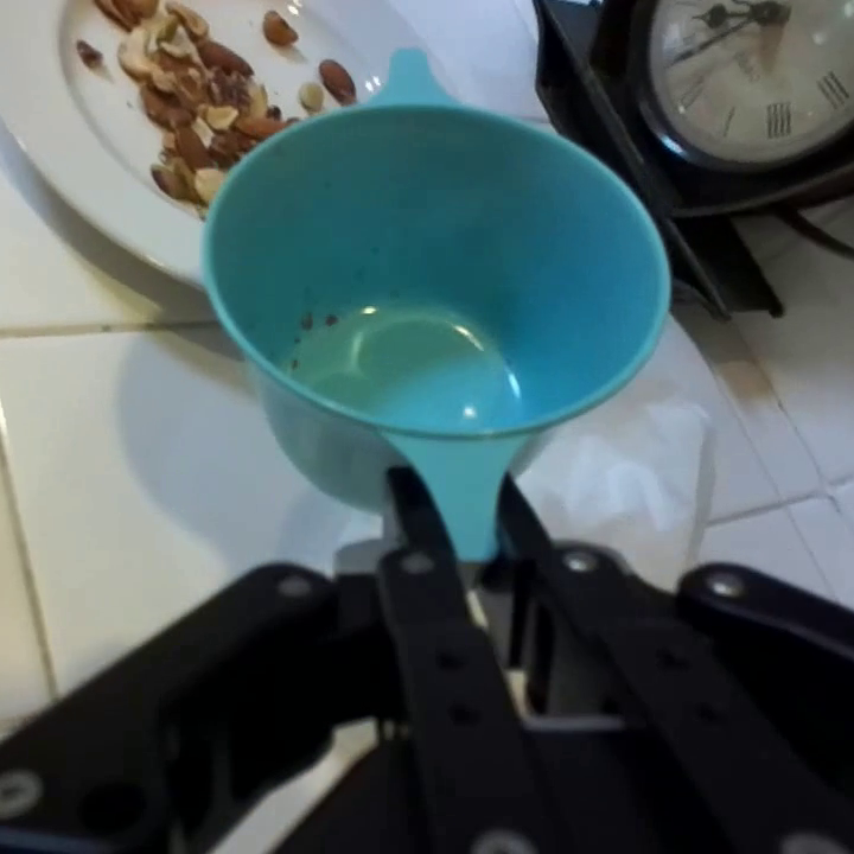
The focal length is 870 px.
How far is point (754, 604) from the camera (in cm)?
11.6
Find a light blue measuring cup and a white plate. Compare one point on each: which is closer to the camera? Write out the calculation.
Light blue measuring cup: at (448, 248), depth ≈ 21.5 cm
White plate: at (39, 131), depth ≈ 28.2 cm
Comparison: 21.5 < 28.2
Closer to the camera: light blue measuring cup
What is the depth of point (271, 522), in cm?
27.8
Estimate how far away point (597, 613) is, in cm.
11.2
